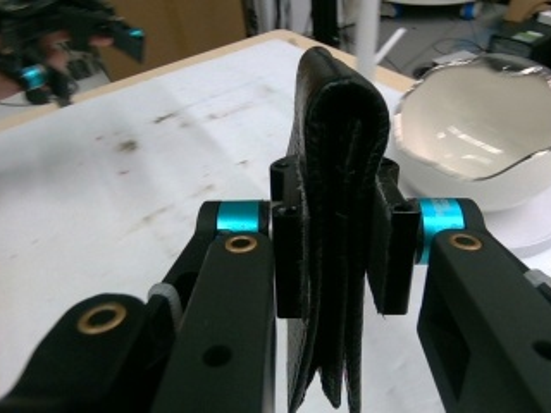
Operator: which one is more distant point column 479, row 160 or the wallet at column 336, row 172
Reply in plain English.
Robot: It would be point column 479, row 160.
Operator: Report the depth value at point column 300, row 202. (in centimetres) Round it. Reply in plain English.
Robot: Around 9 centimetres.
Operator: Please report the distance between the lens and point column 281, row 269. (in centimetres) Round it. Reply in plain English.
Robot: 9 centimetres.
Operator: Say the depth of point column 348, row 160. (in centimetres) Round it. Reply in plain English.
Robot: Its depth is about 9 centimetres.
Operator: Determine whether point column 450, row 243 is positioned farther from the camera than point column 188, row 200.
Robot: nope
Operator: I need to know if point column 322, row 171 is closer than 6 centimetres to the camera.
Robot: nope
